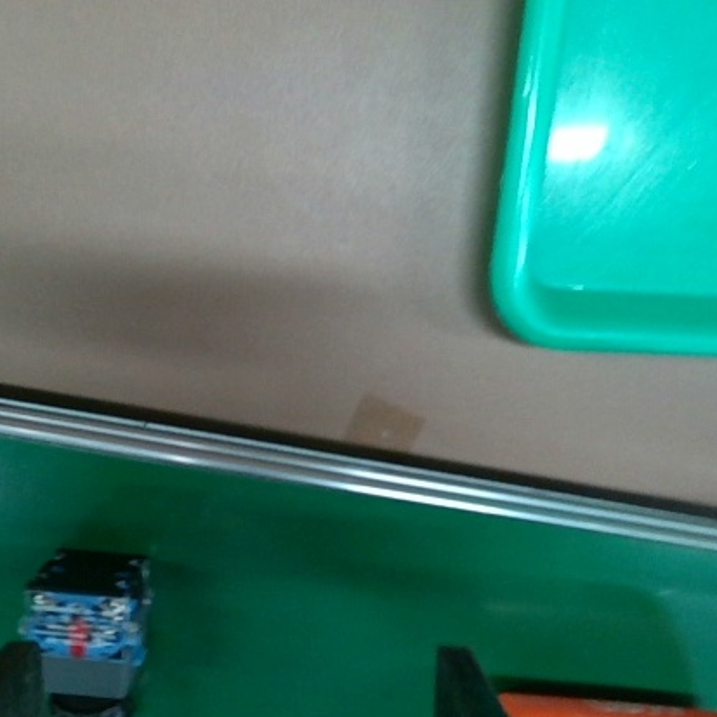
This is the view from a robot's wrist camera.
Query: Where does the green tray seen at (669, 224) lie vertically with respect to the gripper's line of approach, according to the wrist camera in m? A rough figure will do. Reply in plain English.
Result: The up/down move of the end effector in its own frame that lines it up with the green tray seen at (669, 224) is 0.12 meters up.
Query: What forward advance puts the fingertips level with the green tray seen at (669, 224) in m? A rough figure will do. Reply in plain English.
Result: The remaining forward travel before the fingers are even with the green tray seen at (669, 224) is 0.11 meters.
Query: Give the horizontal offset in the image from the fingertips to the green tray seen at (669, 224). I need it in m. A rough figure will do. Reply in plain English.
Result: The left/right gap between the gripper fingers and the green tray seen at (669, 224) measures 0.16 meters to the right.
